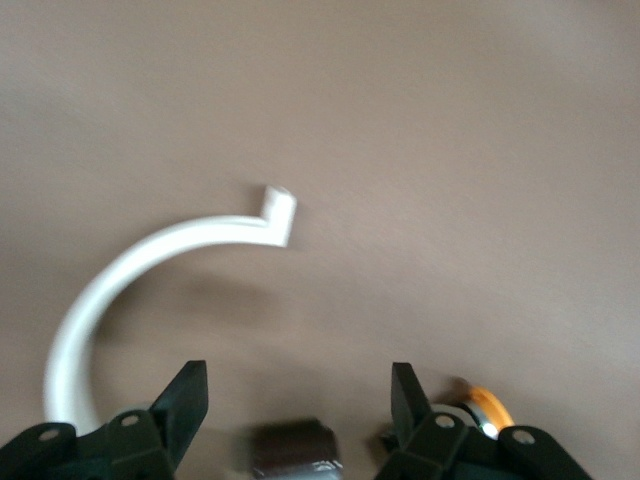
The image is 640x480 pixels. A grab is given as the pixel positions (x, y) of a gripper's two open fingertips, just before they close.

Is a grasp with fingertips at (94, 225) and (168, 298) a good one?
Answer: Yes

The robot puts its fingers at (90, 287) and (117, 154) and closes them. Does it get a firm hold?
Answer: No

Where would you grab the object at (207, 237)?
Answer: [[105, 236], [163, 284]]

